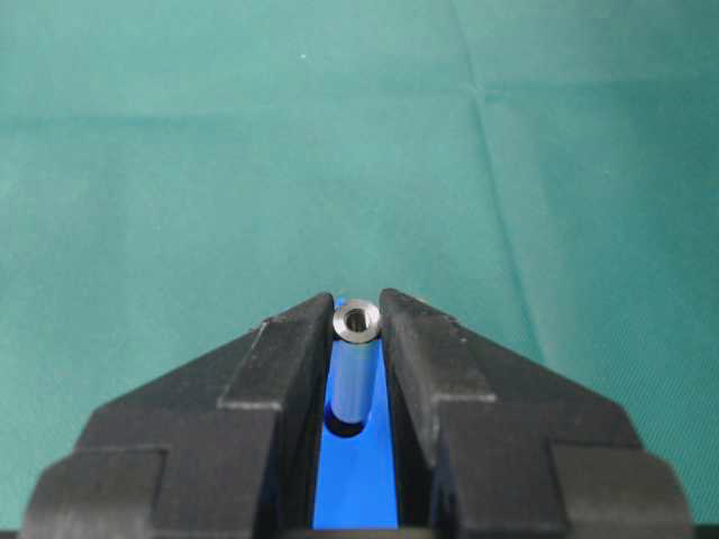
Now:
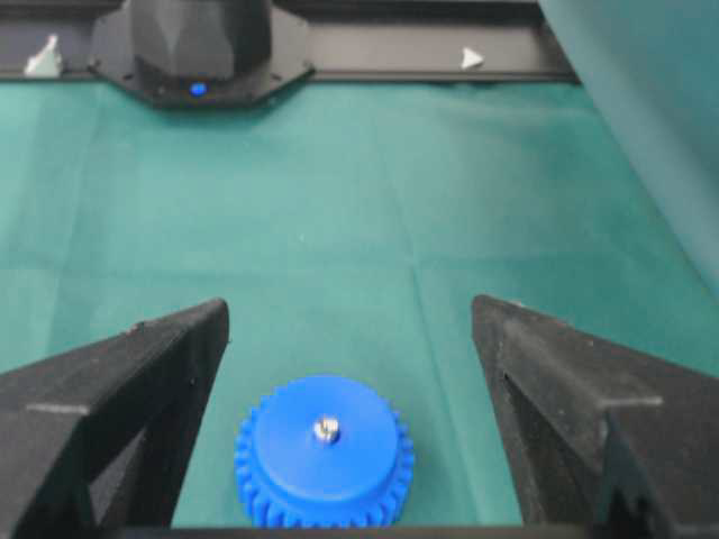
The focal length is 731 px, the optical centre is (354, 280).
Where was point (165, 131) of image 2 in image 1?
out of view
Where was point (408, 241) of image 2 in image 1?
[465, 58]
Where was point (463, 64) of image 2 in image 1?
out of view
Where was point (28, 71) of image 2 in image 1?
out of view
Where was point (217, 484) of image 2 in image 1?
hidden
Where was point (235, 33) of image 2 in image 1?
out of view
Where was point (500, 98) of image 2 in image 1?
out of view
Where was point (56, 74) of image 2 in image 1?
out of view
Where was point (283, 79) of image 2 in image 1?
out of view
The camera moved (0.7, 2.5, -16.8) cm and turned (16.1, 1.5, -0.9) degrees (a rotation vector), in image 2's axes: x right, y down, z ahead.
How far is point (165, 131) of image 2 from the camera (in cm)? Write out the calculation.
Same point in image 1: out of view, so can't triangulate
Estimated depth ≈ 65.2 cm
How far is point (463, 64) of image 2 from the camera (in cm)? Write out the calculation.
Same point in image 1: out of view, so can't triangulate
Estimated depth ≈ 77.8 cm
